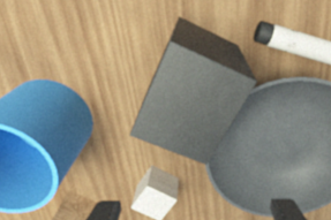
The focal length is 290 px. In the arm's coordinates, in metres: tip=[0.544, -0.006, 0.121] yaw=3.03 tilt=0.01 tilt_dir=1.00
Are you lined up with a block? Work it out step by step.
Block: at (194, 93)
Going straight down, the gripper lands at: (196, 121)
Offset right in the image ≈ -0.001 m
Offset up in the image ≈ 0.019 m
Image right, in the arm's axes = (cos(yaw), sin(yaw)) = (cos(3.03), sin(3.03)) = (-0.994, 0.111)
Image up, in the arm's axes = (-sin(yaw), cos(yaw)) = (-0.111, -0.994)
Move = offset right × image right + offset up × image up = -0.001 × (-0.994, 0.111) + 0.019 × (-0.111, -0.994) = (-0.001, -0.019) m
New position = tip + move = (0.544, -0.006) + (-0.001, -0.019) = (0.543, -0.025) m
Length of the move = √((-0.001)² + (-0.019)²) = 0.019 m
Lined up (within 0.02 m)? 0.019 < 0.02, so yes
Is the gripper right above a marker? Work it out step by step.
Marker: at (310, 46)
Going straight down, the gripper lands at: (196, 121)
Offset right in the image ≈ 0.090 m
Offset up in the image ≈ 0.028 m
Image right, in the arm's axes = (cos(yaw), sin(yaw)) = (cos(3.03), sin(3.03)) = (-0.994, 0.111)
Image up, in the arm's axes = (-sin(yaw), cos(yaw)) = (-0.111, -0.994)
Move = offset right × image right + offset up × image up = 0.090 × (-0.994, 0.111) + 0.028 × (-0.111, -0.994) = (-0.093, -0.018) m
New position = tip + move = (0.544, -0.006) + (-0.093, -0.018) = (0.451, -0.024) m
Length of the move = √((-0.093)² + (-0.018)²) = 0.095 m
Lined up (within 0.02 m)? 0.095 ≥ 0.02, so no
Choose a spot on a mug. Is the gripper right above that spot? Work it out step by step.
Mug: at (12, 159)
Going straight down, the gripper lands at: (196, 121)
Offset right in the image ≈ -0.163 m
Offset up in the image ≈ -0.068 m
Image right, in the arm's axes = (cos(yaw), sin(yaw)) = (cos(3.03), sin(3.03)) = (-0.994, 0.111)
Image up, in the arm's axes = (-sin(yaw), cos(yaw)) = (-0.111, -0.994)
Move = offset right × image right + offset up × image up = -0.163 × (-0.994, 0.111) + (-0.068) × (-0.111, -0.994) = (0.170, 0.049) m
New position = tip + move = (0.544, -0.006) + (0.170, 0.049) = (0.714, 0.043) m
Length of the move = √(0.170² + 0.049²) = 0.177 m
Lined up (within 0.02 m)? 0.177 ≥ 0.02, so no
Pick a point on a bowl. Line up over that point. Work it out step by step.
Bowl: at (293, 146)
Going straight down, the gripper lands at: (196, 121)
Offset right in the image ≈ 0.096 m
Offset up in the image ≈ -0.075 m
Image right, in the arm's axes = (cos(yaw), sin(yaw)) = (cos(3.03), sin(3.03)) = (-0.994, 0.111)
Image up, in the arm's axes = (-sin(yaw), cos(yaw)) = (-0.111, -0.994)
Move = offset right × image right + offset up × image up = 0.096 × (-0.994, 0.111) + (-0.075) × (-0.111, -0.994) = (-0.087, 0.085) m
New position = tip + move = (0.544, -0.006) + (-0.087, 0.085) = (0.457, 0.079) m
Length of the move = √((-0.087)² + 0.085²) = 0.122 m
Lined up before the move (within 0.02 m)? 0.122 ≥ 0.02, so no
